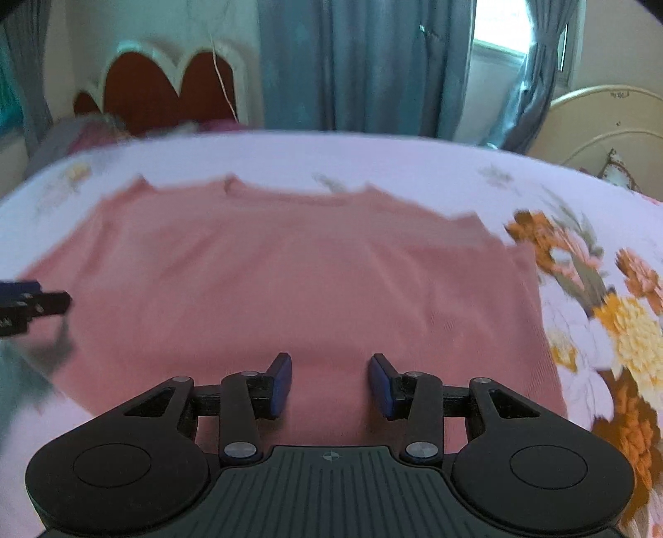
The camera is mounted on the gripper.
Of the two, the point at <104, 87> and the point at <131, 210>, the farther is the point at <104, 87>.
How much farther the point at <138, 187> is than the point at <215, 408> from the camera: 25.7 centimeters.
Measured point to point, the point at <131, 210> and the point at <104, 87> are 175.5 centimeters apart.
